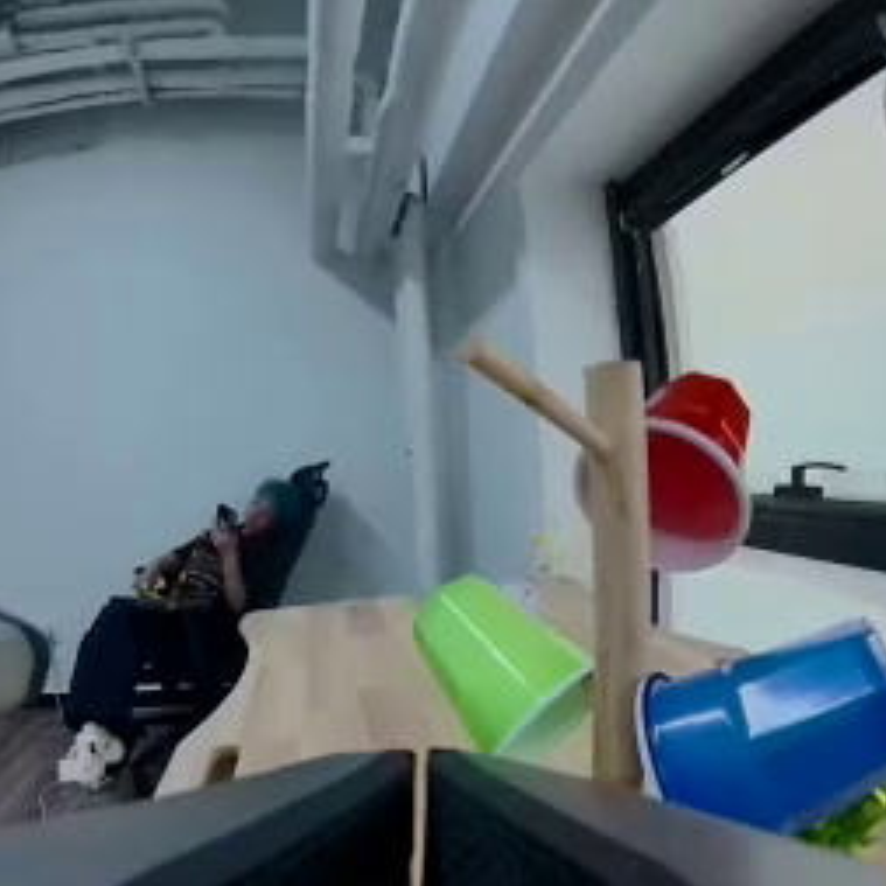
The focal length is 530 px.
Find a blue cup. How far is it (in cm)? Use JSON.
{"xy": [775, 740], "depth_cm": 12.8}
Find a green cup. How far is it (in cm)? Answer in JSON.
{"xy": [520, 684], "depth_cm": 20.0}
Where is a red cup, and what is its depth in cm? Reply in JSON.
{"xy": [698, 418], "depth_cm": 19.9}
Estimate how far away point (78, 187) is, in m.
2.033
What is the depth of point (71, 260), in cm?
204.2
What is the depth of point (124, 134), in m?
2.063
